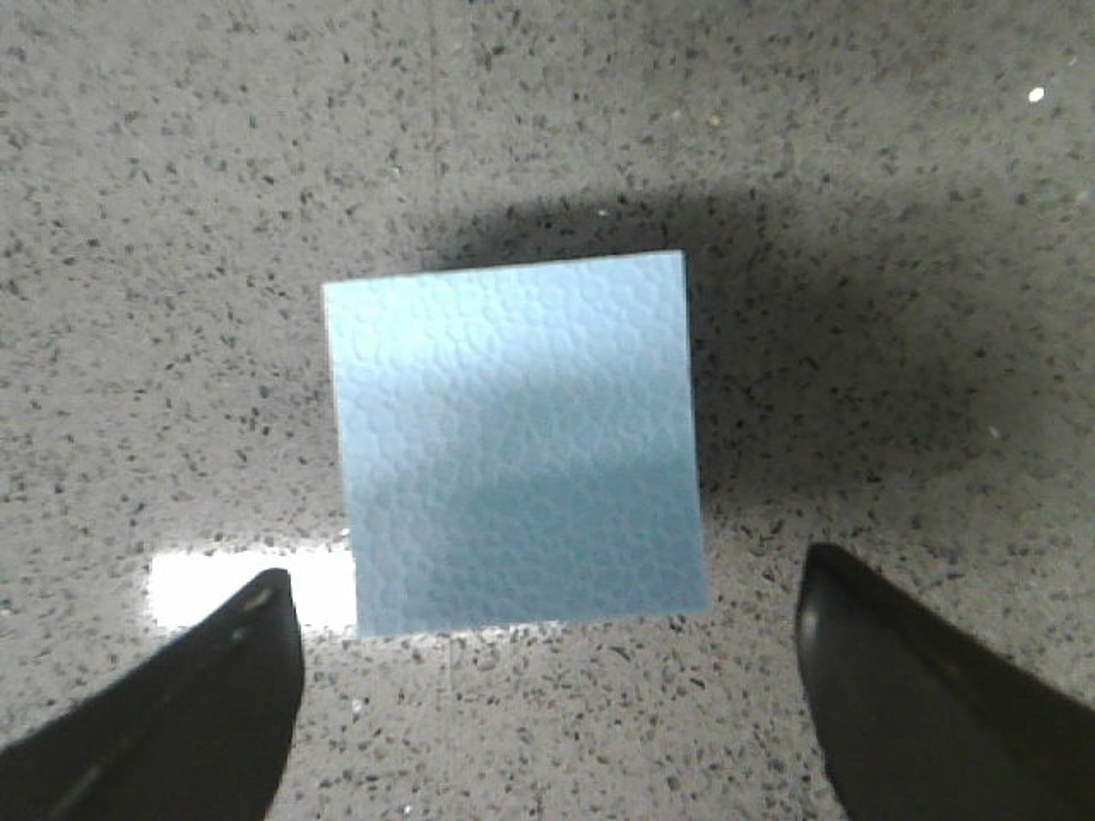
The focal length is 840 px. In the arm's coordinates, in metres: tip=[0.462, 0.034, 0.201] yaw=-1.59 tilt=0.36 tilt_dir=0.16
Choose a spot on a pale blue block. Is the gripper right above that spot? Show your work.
Pale blue block: pixel (517, 445)
Where the gripper would land: (572, 579)
Error right in the picture ≈ -0.008 m
Error up in the picture ≈ 0.023 m
Picture right, in the arm's axes = (cos(yaw), sin(yaw)) = (cos(-1.59), sin(-1.59)) = (-0.019, -1.000)
Picture up, in the arm's axes = (-sin(yaw), cos(yaw)) = (1.000, -0.019)
Move = error right * picture right + error up * picture up = -0.008 * (-0.019, -1.000) + 0.023 * (1.000, -0.019) = (0.023, 0.008) m
Goal = tip + move = (0.462, 0.034) + (0.023, 0.008) = (0.485, 0.042) m
Distance to move = sqrt(0.023^2 + 0.008^2) = 0.024 m
Lined up (within 0.02 m)? 0.024 >= 0.02, so no
